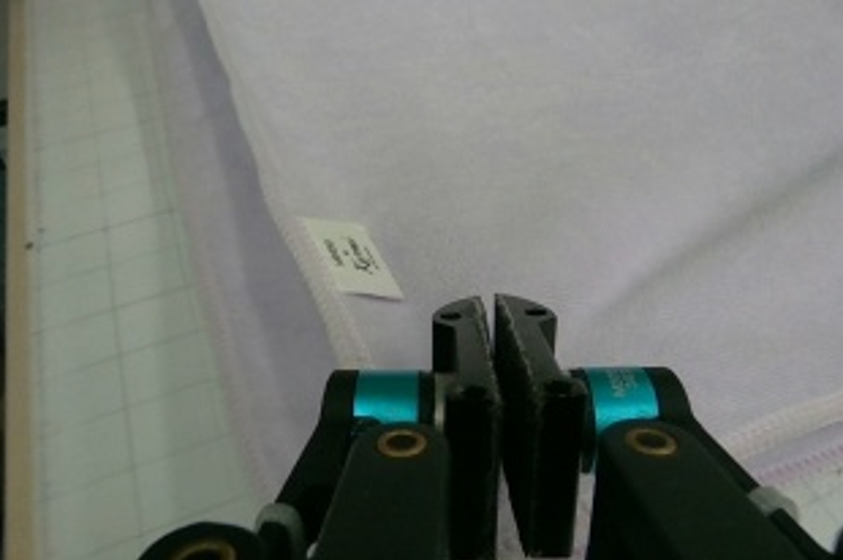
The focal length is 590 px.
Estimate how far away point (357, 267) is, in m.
0.192
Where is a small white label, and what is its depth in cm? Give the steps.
Position in the image: (352, 254)
Endpoints: (330, 270), (375, 245)
Apparent size = √((375 − 330)² + (270 − 245)²) = 51 px
Real size ≈ 1.7 cm
Depth = focal length × real size ÷ apparent size = 590 × 1.7 ÷ 51 = 19.7 cm
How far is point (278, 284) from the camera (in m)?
0.196
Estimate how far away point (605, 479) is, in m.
0.070
